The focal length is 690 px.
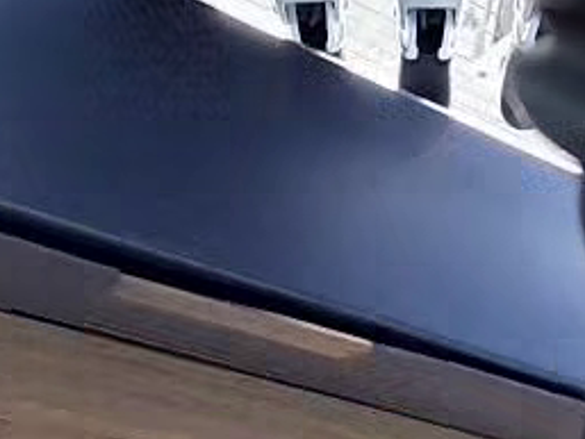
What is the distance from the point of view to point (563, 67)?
6.4 centimetres

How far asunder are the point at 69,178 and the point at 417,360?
5.2 cm

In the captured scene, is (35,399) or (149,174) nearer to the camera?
(149,174)

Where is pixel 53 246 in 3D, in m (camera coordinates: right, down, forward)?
(-0.029, 0.004, 0.092)

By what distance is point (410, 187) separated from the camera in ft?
0.327

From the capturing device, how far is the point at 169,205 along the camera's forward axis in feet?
0.300

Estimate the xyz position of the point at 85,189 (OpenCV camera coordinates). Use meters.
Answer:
(-0.025, -0.003, 0.089)

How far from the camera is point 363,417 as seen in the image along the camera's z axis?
12.6cm

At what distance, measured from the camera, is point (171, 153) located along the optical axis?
0.093 metres

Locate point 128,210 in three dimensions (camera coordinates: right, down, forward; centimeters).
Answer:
(-2.0, -0.1, 9.0)

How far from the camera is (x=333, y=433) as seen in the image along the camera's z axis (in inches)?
5.50

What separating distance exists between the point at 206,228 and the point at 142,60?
0.94 inches

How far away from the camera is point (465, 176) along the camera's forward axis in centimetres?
10.3

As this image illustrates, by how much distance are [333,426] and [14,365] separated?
0.066 metres

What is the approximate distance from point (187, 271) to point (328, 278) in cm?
1.9

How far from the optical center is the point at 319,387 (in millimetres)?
117

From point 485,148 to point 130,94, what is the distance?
0.173ft

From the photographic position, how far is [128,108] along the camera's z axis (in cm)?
9.2
